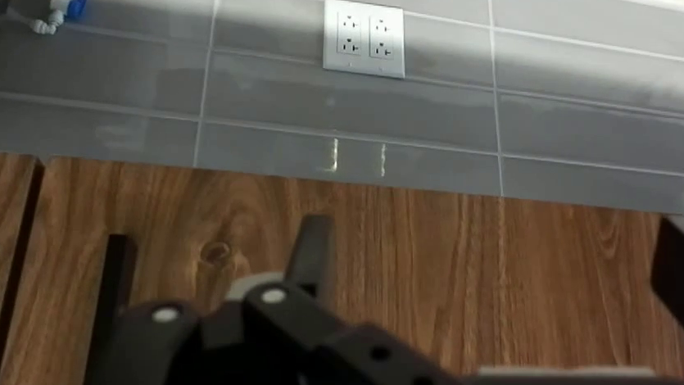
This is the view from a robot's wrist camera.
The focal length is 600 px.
Question: From where this photo was taken, how far away is the spot at pixel (622,158)? Answer in cm. Reply in plain English.
Answer: Around 78.8 cm.

Question: Work out how far the spot at pixel (165,126) is from the camera's viewpoint. Answer in cm. Reply in plain English.
Answer: Depth: 68.1 cm.

Question: In three-dimensional space, how far apart are the spot at pixel (65,334) and the spot at pixel (155,274)? Answer in cm. Reply in plain English.
Answer: That's roughly 5.5 cm.

Question: How far does the spot at pixel (654,23) lie from the point of view of this shot? Answer in cm. Reply in plain English.
Answer: Its depth is about 86.4 cm.

Question: For this image, determine the depth of the spot at pixel (65,334). Answer in cm. Reply in plain English.
Answer: I'd estimate 34.0 cm.

Question: how far is the spot at pixel (260,106) from the spot at pixel (403,358) in real life
Answer in cm. Reply in plain English.
Answer: Just about 63.9 cm.

